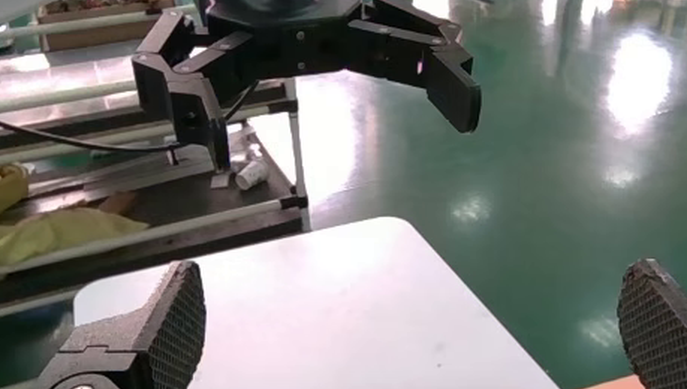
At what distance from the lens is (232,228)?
1.687 metres

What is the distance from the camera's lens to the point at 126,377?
4.20 inches

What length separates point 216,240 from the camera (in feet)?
5.515

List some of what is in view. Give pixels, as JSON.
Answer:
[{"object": "white table", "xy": [327, 326]}]

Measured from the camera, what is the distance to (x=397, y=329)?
33.38 inches

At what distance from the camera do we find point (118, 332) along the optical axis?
11.7 centimetres

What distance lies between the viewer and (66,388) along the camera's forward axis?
0.329 ft
